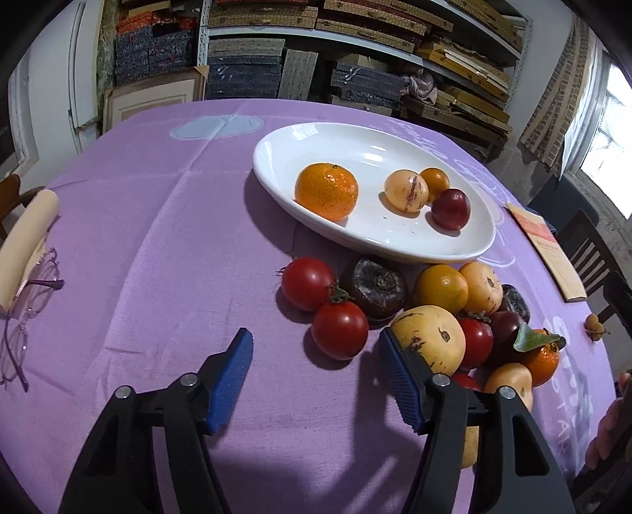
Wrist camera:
Prompt: Which one is less deep in the scene, point (x=426, y=179) or the orange mandarin seen at (x=326, y=191)?
Response: The orange mandarin seen at (x=326, y=191) is in front.

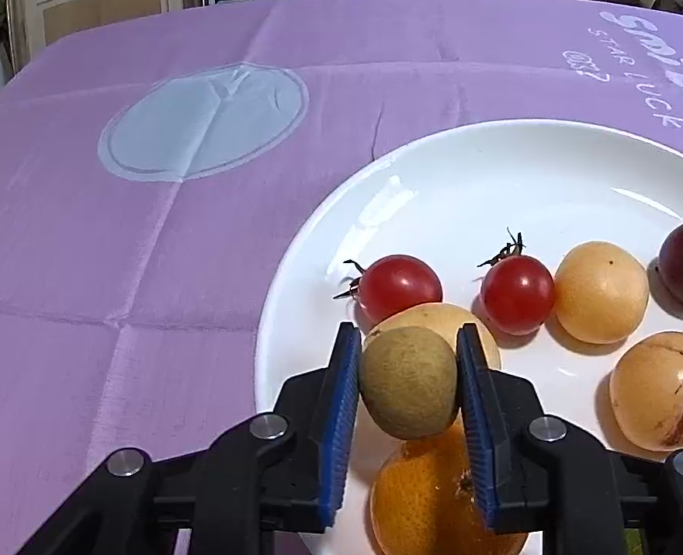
Prompt: Which one is less deep in the scene, point (x=343, y=1) or the big orange seen at (x=437, y=511)?
Response: The big orange seen at (x=437, y=511) is in front.

